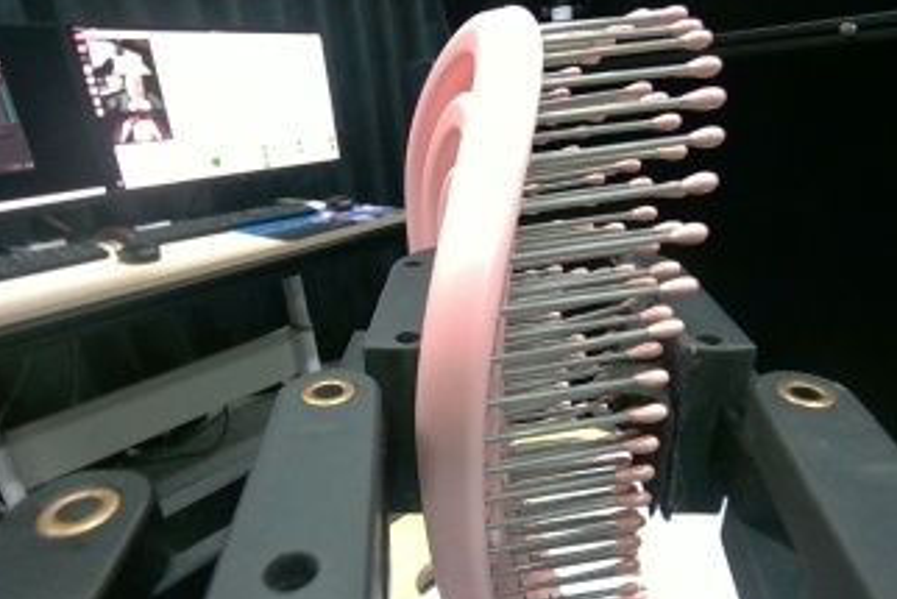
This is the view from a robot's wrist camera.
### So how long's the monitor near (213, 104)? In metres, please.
0.584 metres

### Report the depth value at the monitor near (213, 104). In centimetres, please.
146.6 centimetres

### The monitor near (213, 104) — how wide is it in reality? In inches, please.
13.3 inches

